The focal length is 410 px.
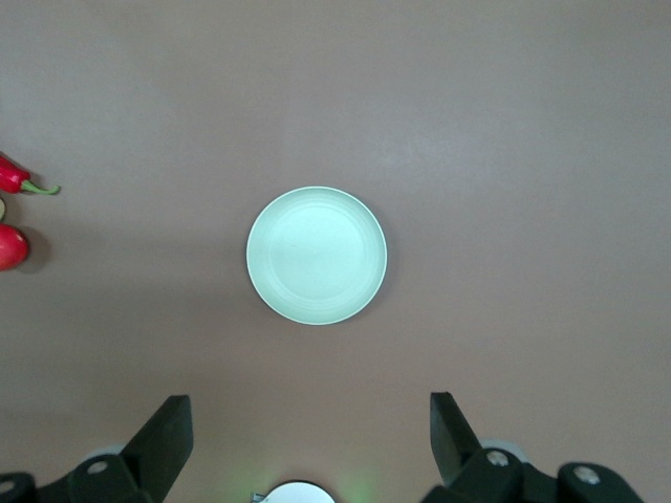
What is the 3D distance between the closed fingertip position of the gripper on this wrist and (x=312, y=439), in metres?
0.630

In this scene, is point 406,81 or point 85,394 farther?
point 85,394

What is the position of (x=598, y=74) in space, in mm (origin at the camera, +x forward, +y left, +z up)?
(612, -396, 272)

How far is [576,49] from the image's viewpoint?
608 millimetres

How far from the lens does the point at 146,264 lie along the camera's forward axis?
68.6 cm

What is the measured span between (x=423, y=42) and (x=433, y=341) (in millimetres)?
478

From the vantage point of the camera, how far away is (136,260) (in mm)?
685

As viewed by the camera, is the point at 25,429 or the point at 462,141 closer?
the point at 462,141

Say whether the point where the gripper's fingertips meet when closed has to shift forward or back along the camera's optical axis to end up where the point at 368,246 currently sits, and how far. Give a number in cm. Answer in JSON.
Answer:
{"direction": "forward", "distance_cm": 49.2}

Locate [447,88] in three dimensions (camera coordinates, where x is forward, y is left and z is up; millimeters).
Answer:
(623, -168, 254)

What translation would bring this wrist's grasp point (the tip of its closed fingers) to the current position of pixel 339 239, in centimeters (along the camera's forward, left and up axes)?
(49.6, -1.3, 8.2)

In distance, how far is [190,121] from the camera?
0.644m

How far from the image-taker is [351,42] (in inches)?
24.28

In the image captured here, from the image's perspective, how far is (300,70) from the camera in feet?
2.055

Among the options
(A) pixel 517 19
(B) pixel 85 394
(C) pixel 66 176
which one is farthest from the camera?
(B) pixel 85 394

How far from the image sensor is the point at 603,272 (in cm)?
66.1

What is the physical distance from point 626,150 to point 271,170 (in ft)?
1.838

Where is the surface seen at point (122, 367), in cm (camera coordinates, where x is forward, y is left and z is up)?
(71.9, 38.5, -20.4)

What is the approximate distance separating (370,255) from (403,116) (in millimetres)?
223

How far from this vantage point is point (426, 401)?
70.9 centimetres

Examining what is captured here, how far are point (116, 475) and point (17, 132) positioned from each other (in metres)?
0.769

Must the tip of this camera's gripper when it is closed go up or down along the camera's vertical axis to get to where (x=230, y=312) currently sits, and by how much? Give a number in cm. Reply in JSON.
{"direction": "down", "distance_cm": 4.3}

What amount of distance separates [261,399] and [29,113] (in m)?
0.611

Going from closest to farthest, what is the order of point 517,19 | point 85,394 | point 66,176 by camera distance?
point 517,19, point 66,176, point 85,394

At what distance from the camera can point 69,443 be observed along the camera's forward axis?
747 millimetres

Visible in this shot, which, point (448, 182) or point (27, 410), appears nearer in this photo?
point (448, 182)
